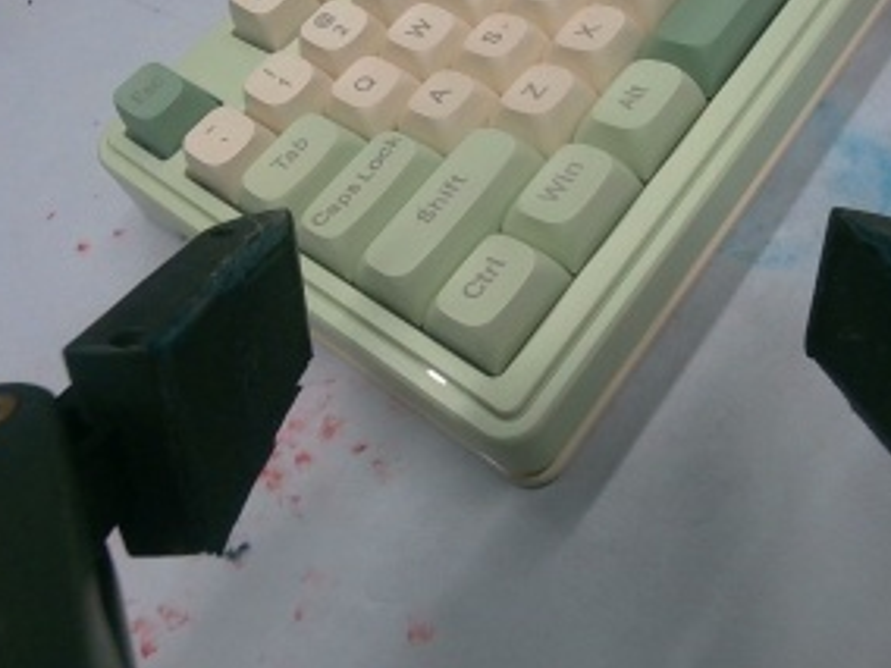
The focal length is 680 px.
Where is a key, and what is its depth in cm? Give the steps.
Position in the image: (503, 290)
Opposite edges: (457, 350), (531, 252)
Size in pixels = √((531 − 457)² + (350 − 252)²) = 123 px
Physical size ≈ 2.1 cm
Distance = focal length × physical size / size in pixels = 680 × 2.1 / 123 = 11.6 cm
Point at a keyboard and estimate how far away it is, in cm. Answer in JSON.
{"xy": [512, 95], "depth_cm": 13.8}
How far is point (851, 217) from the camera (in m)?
0.09
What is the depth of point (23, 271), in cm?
20.0
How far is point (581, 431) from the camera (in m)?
0.12
